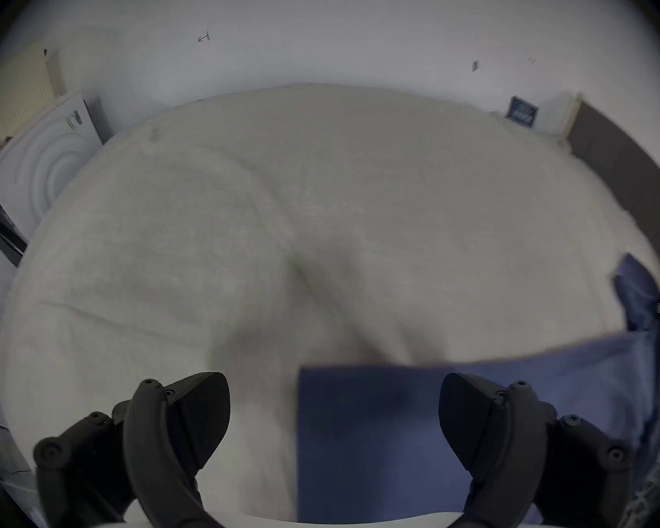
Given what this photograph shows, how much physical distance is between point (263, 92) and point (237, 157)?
0.449m

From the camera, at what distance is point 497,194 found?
235mm

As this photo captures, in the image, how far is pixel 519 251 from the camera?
18.1 centimetres

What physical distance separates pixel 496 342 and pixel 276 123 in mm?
424

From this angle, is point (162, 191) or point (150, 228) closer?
point (150, 228)

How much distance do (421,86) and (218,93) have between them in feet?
2.479

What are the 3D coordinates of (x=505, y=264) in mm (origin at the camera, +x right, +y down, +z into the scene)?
(169, 0, 171)

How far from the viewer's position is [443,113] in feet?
1.435

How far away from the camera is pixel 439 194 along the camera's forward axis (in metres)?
0.223

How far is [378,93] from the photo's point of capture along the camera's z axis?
0.508 m

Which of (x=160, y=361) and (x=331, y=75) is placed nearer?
(x=160, y=361)

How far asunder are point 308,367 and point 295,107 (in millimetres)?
473

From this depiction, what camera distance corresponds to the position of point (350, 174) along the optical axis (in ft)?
0.768

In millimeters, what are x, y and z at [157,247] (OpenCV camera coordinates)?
(-171, -18, 178)

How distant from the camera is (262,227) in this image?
0.613 ft

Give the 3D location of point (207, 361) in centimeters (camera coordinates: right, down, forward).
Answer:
(-8.2, 6.5, 12.5)

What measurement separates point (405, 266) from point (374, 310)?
46 millimetres

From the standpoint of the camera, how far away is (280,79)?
1.987 feet

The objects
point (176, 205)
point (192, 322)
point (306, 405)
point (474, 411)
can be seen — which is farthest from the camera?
point (176, 205)

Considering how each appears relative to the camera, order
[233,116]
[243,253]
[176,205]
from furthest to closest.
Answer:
[233,116], [176,205], [243,253]

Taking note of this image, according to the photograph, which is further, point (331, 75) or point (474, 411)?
point (331, 75)

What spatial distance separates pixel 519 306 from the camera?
14.7cm

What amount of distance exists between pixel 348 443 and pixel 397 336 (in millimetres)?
75
